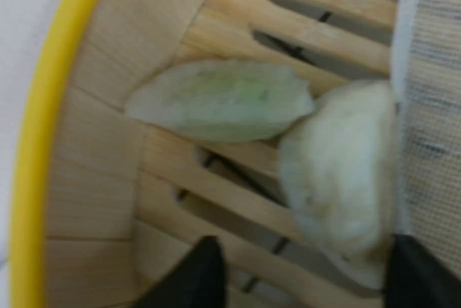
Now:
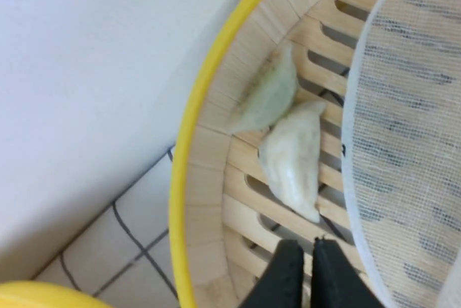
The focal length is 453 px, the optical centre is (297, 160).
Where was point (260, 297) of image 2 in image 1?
on the gripper
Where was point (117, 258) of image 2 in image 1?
out of view
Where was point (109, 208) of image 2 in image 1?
out of view
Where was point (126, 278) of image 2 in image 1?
out of view
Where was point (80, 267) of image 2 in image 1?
out of view
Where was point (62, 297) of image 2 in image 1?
out of view
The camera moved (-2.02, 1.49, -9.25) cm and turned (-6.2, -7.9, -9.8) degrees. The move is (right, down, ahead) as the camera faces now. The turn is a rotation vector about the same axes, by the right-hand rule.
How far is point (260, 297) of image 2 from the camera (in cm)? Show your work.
In image 1: it moves with the camera, so can't triangulate
Estimated depth ~ 8.6 cm
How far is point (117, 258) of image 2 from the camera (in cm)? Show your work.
In image 1: out of view, so can't triangulate
Estimated depth ~ 25.8 cm
